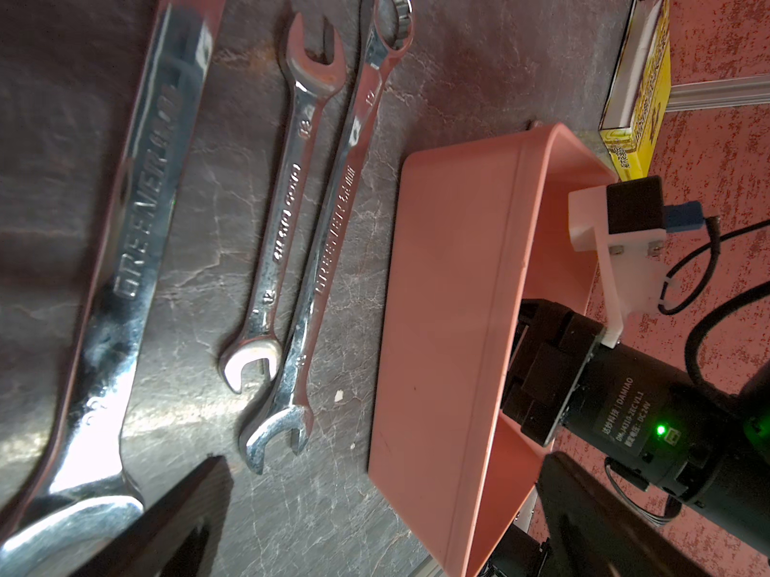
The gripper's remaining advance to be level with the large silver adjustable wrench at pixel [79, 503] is 0.2 inches.
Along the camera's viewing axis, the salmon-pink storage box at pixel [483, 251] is 6.0 inches out.
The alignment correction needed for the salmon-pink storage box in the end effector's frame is 1.8 inches right and 1.3 inches up.
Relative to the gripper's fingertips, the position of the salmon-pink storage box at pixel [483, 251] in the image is higher.
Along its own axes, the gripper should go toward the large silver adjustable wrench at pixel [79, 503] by 4.2 inches left and 1.0 inches down.
